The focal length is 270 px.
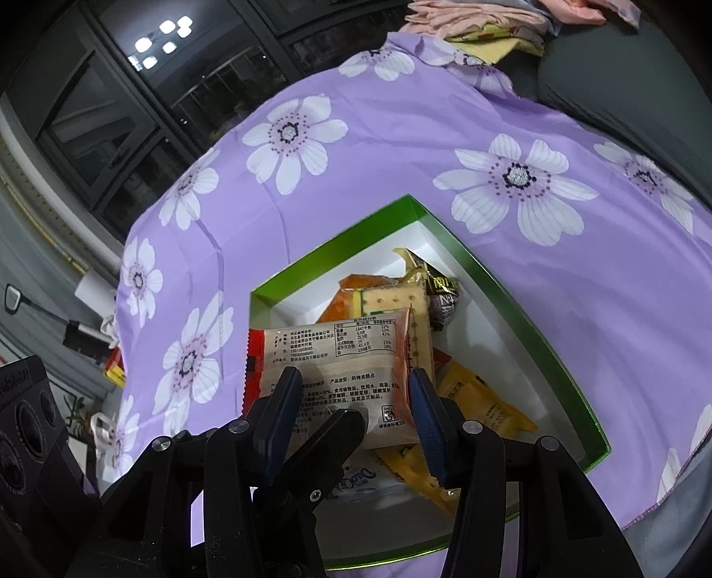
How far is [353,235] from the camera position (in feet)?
0.873

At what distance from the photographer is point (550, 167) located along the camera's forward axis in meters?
0.277

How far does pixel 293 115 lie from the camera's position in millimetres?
479

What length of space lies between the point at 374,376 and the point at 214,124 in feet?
4.284

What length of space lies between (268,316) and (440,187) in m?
0.283

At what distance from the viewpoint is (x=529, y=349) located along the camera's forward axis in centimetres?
14.5

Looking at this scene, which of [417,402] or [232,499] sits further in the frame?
[417,402]

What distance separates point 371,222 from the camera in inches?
10.23

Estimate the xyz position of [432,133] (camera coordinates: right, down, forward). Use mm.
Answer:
(142, -310, 412)

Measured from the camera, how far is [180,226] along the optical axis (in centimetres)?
55.4

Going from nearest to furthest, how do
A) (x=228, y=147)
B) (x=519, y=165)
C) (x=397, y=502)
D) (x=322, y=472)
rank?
1. (x=322, y=472)
2. (x=397, y=502)
3. (x=519, y=165)
4. (x=228, y=147)

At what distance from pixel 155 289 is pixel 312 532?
0.757 metres

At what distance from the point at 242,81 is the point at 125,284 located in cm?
93.0

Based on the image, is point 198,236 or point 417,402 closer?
point 417,402

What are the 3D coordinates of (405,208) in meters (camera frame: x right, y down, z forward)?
(0.051, -0.096, 0.257)

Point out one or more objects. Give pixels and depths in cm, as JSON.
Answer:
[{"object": "snack packet", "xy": [338, 356], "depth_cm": 12.0}, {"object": "green box", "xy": [503, 313], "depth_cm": 16.7}]

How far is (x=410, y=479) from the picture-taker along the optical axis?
15.0 centimetres

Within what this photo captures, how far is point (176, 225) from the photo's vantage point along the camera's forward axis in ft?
1.817
